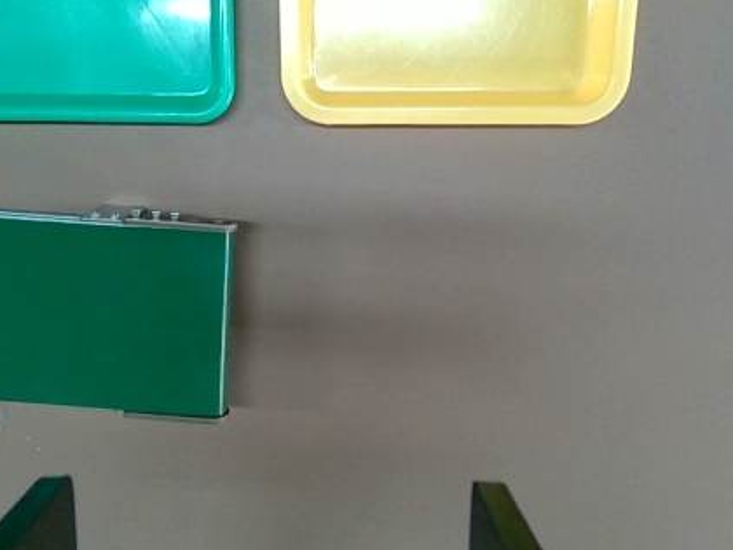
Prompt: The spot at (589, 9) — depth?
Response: 0.525 metres

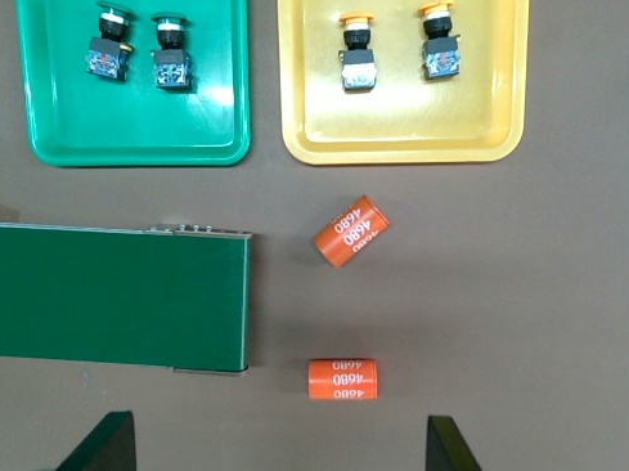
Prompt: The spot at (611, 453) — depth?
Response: 0.619 metres

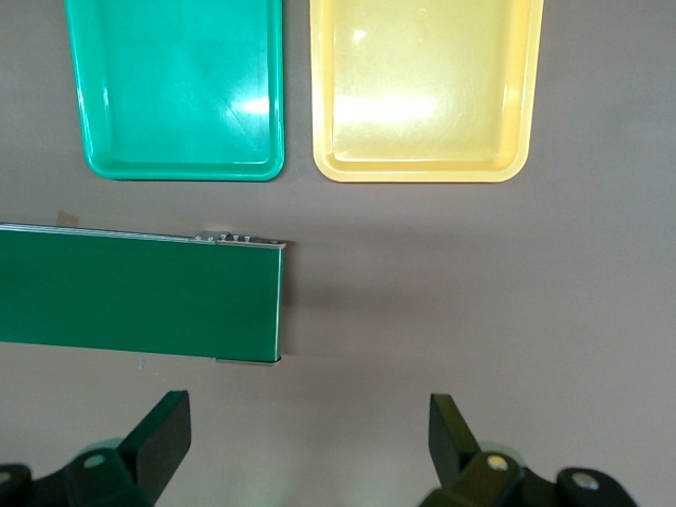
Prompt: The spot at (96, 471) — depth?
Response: 0.102 metres

